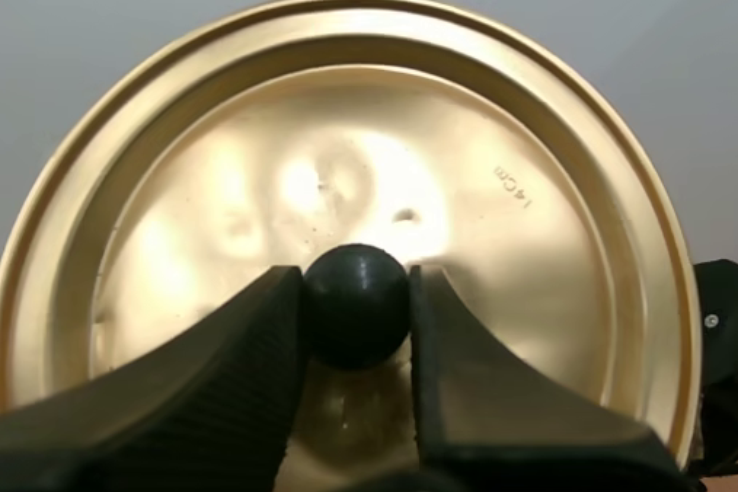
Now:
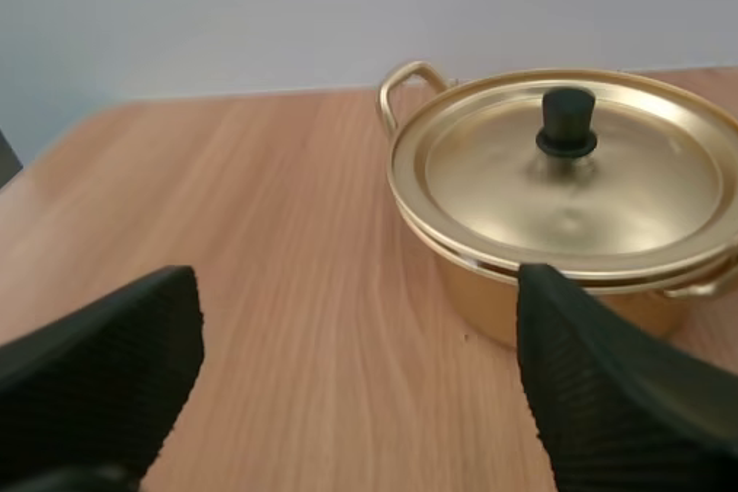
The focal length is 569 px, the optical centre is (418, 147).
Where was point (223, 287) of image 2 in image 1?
out of view
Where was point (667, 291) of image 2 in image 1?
out of view
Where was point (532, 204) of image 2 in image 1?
out of view
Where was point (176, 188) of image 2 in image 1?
out of view
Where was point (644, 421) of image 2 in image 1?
on the gripper
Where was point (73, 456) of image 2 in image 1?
on the gripper
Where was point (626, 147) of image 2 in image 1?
out of view
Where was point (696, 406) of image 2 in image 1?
on the gripper
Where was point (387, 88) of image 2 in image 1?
out of view
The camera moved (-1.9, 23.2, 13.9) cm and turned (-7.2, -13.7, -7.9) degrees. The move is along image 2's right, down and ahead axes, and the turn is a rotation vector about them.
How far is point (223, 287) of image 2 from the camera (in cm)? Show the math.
Match in image 1: out of view, so can't triangulate
Depth ~ 31.2 cm
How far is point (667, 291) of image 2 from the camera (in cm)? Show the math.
Match in image 1: out of view, so can't triangulate
Depth ~ 20.9 cm
